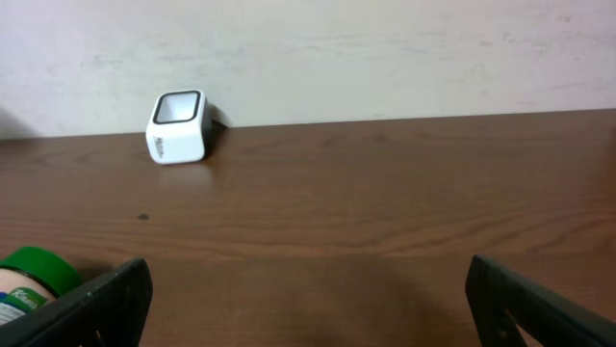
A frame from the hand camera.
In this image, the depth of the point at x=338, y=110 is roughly 23.5 inches.
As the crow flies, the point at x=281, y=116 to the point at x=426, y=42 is 11.3 inches.
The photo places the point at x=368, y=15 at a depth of 20.1 inches.
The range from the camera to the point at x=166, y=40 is 21.5 inches.
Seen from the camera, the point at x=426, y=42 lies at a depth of 20.7 inches.
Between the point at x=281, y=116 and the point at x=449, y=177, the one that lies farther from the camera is the point at x=281, y=116.
